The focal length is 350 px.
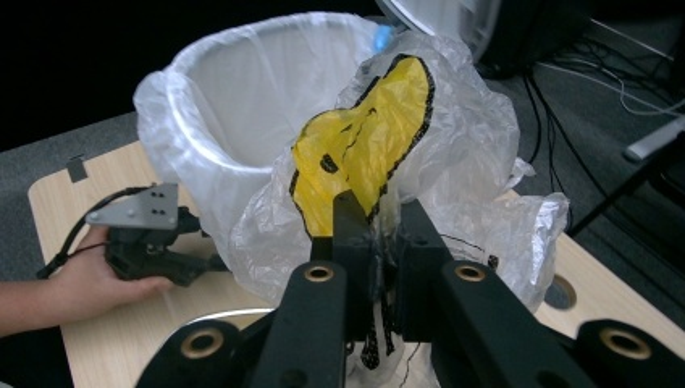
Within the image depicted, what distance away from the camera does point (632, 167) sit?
4.769ft

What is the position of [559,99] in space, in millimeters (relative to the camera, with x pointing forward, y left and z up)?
(1696, -1059, 458)

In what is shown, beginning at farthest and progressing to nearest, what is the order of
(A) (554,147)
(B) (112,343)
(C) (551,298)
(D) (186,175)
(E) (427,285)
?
(A) (554,147)
(C) (551,298)
(B) (112,343)
(D) (186,175)
(E) (427,285)

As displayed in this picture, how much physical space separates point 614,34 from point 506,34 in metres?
0.827

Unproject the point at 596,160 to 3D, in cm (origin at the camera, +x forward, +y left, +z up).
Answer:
(146.5, -107.2, 13.8)

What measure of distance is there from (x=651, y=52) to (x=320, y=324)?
8.288ft

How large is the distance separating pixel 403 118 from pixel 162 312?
41.9 centimetres

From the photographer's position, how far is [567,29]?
1795 millimetres

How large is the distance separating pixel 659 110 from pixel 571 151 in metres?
0.604

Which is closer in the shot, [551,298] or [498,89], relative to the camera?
[551,298]

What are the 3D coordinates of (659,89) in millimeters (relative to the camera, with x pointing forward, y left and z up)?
(1772, -1614, 527)

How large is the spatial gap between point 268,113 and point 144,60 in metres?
1.017

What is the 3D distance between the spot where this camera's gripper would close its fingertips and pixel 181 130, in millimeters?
192

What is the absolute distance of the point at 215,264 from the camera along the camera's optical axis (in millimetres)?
396

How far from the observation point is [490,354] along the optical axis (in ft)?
0.162

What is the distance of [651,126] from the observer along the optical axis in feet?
5.254

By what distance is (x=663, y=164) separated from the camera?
0.897m

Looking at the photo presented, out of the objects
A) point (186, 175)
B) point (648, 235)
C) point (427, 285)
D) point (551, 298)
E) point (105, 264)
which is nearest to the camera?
point (427, 285)

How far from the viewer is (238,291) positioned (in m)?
0.428

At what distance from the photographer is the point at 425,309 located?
7.6 cm

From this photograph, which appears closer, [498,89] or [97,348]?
[97,348]

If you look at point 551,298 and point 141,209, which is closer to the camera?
point 141,209

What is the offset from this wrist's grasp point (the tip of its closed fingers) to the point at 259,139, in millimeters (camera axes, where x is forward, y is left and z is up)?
(297, 105, 69)

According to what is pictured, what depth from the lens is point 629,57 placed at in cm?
190.3

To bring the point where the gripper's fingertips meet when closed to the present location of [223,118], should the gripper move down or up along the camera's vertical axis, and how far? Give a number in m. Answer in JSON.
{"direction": "up", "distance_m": 0.085}

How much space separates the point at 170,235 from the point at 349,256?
31.6 centimetres

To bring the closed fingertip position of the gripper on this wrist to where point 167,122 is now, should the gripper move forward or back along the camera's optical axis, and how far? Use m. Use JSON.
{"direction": "forward", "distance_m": 0.150}
